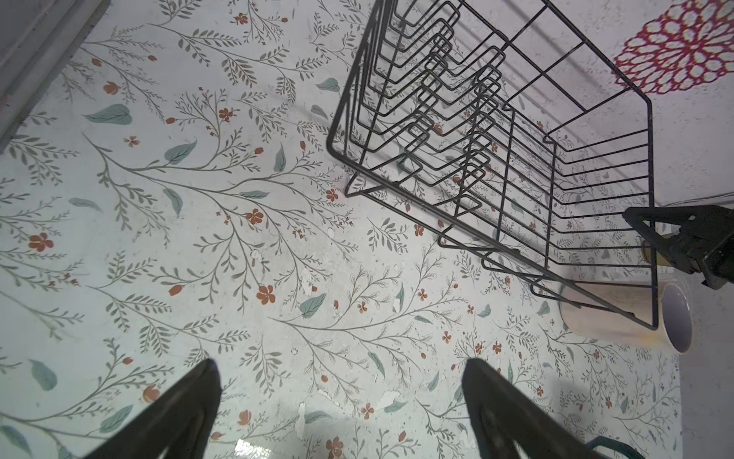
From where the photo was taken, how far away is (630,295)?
35.4 centimetres

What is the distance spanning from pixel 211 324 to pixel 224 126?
0.187 meters

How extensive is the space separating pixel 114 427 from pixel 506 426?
0.281 metres

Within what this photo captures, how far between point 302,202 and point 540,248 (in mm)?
412

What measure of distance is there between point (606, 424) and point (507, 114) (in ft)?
1.705

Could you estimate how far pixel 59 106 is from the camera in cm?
22.1

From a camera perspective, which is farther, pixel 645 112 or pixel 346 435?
pixel 645 112

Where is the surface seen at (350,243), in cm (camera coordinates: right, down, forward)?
(0.5, 1.8, 30.4)

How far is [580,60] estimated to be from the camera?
0.449 meters

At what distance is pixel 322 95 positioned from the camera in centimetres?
32.0

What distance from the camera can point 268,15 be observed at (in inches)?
12.13

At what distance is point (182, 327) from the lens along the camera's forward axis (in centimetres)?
23.1

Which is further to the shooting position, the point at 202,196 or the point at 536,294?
the point at 536,294

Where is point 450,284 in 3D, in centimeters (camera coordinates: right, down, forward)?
(14.4, 7.3, 35.2)

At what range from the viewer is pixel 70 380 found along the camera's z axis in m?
0.199

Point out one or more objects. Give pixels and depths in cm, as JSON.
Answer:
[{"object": "pale pink tumbler", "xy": [619, 318], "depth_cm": 35.4}]

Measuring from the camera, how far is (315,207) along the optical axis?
294mm

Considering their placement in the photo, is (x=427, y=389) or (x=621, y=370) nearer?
(x=427, y=389)
